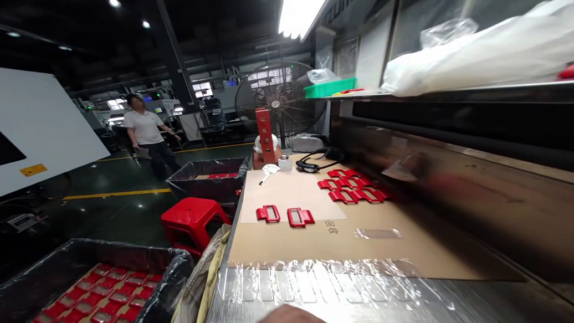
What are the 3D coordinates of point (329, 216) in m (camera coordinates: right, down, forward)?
(0.120, 0.227, 0.578)

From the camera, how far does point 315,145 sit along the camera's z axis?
1164 millimetres

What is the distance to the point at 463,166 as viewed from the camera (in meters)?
0.51

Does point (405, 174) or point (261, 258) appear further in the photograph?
point (405, 174)

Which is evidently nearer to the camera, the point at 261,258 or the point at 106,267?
the point at 261,258

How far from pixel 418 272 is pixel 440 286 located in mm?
32

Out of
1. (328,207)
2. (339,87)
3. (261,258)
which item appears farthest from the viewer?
(339,87)

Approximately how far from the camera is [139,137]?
217.0 cm

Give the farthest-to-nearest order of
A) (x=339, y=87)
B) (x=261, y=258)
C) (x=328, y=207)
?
1. (x=339, y=87)
2. (x=328, y=207)
3. (x=261, y=258)

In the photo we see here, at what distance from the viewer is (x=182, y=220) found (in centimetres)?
91.7

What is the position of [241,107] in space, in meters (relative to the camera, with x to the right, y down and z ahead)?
(-1.086, -1.698, 4.100)

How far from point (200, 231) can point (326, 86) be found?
1.21 m

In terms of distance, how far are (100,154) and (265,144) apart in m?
1.82

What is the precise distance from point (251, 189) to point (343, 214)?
1.170ft

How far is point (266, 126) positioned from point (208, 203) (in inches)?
32.07

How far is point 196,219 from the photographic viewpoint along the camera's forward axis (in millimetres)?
931

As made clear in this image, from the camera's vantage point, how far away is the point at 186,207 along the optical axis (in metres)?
1.09

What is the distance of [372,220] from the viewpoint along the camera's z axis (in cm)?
57.2

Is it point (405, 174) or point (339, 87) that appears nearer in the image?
point (405, 174)

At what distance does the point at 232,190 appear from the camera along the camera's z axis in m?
1.18

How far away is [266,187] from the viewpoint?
75.5 cm

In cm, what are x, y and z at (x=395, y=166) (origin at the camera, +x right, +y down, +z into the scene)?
(31.0, 2.2, 63.8)

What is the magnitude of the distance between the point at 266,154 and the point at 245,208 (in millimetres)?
429
